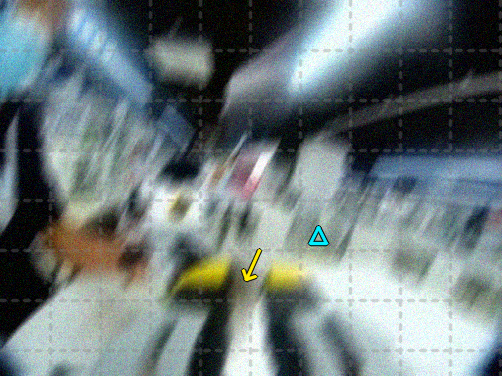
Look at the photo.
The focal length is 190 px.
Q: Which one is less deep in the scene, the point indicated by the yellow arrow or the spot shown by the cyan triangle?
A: The point indicated by the yellow arrow
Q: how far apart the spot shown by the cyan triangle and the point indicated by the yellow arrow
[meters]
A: 4.03 m
